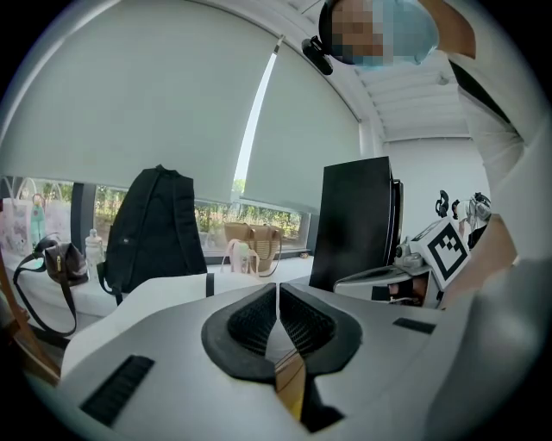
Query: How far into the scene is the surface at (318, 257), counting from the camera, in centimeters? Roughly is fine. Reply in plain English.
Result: Measured from the camera, the surface at (318, 257) is 66 cm away.
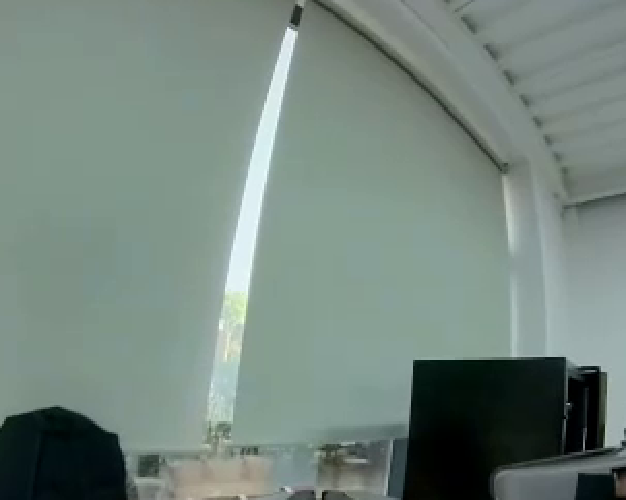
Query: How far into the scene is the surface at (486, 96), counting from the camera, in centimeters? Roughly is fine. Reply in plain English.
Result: Measured from the camera, the surface at (486, 96) is 171 cm away.
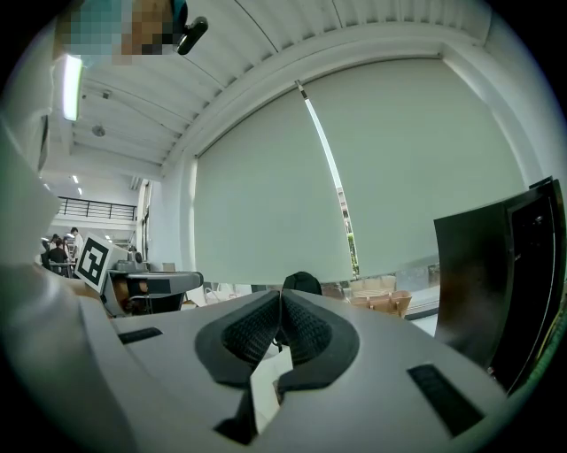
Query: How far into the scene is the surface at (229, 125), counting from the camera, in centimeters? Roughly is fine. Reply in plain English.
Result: Measured from the camera, the surface at (229, 125) is 131 cm away.
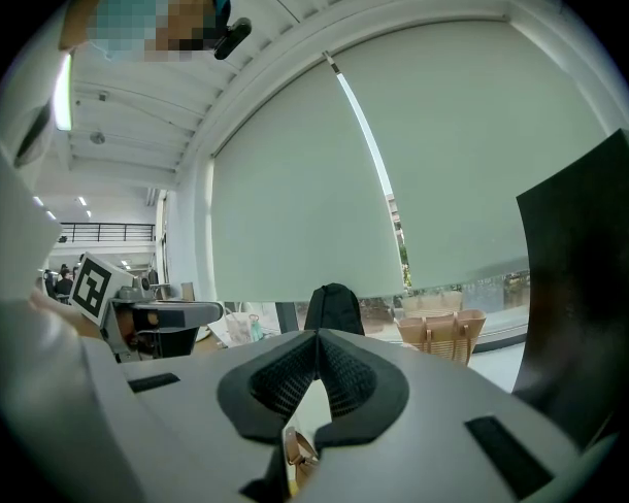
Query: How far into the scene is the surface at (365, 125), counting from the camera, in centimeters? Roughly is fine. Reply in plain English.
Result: Measured from the camera, the surface at (365, 125) is 65 cm away.
